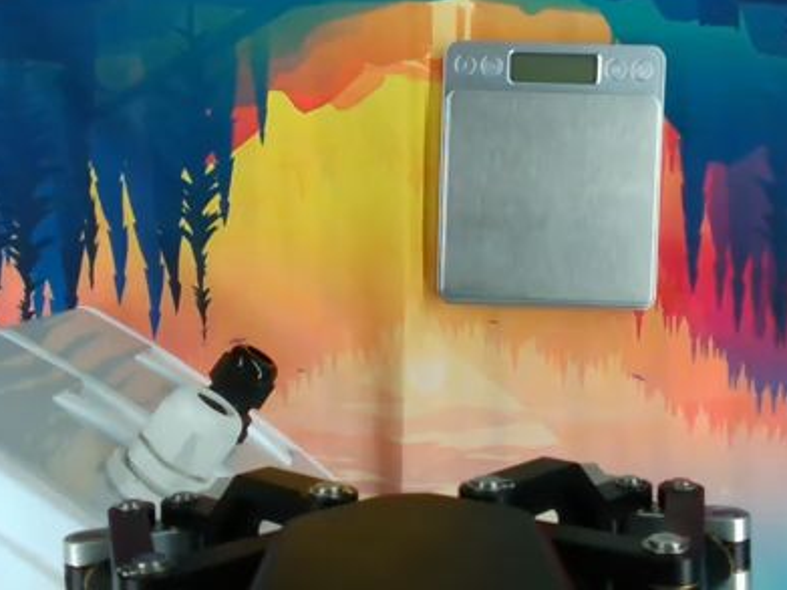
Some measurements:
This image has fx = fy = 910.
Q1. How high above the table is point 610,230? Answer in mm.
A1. 15 mm.

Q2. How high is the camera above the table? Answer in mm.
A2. 460 mm.

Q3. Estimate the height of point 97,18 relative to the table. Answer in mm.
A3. 0 mm.

